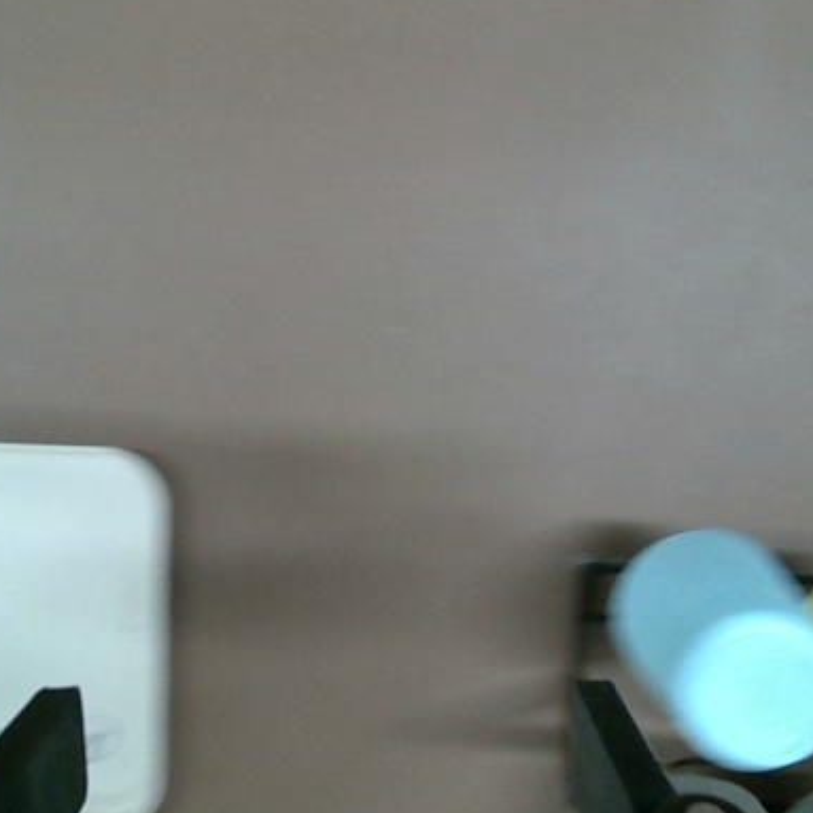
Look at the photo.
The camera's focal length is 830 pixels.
1. In standard image coordinates, is the x value of the light blue cup less than half the image width?
No.
2. The light blue cup would vanish from the frame earliest under a pan in which direction, right or left?
Left.
